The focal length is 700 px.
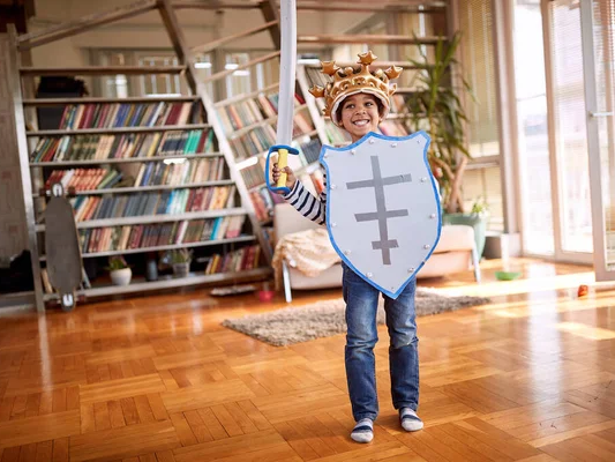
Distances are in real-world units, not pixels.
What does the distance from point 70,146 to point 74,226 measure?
2.40ft

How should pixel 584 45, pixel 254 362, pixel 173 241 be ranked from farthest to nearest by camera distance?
pixel 173 241
pixel 584 45
pixel 254 362

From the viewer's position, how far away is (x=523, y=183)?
573cm

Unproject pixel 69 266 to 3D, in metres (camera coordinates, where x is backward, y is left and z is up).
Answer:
(-4.78, 1.61, -0.24)

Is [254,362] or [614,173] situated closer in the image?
[254,362]

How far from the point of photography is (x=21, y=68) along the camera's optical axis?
5072mm

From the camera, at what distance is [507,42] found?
18.8ft

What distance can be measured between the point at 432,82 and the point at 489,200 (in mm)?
1165

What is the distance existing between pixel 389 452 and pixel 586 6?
10.5 feet

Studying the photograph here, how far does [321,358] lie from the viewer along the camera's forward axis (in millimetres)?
2882

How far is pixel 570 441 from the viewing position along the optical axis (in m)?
1.77

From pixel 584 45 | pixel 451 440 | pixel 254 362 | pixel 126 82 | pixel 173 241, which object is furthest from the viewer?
pixel 126 82

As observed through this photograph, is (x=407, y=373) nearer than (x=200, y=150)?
Yes

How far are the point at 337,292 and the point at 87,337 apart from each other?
1.67m

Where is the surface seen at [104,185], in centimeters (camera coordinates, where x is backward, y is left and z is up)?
(-523, 151, 34)

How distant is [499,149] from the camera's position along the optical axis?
5.87 metres

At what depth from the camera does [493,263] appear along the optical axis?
216 inches

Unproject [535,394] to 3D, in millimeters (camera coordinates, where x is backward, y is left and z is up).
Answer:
(-2183, -717, -512)

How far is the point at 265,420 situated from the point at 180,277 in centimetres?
327

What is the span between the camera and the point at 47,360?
3269 millimetres

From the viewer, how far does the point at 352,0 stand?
6.10 meters

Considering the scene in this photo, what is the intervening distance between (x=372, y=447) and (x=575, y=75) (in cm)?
402
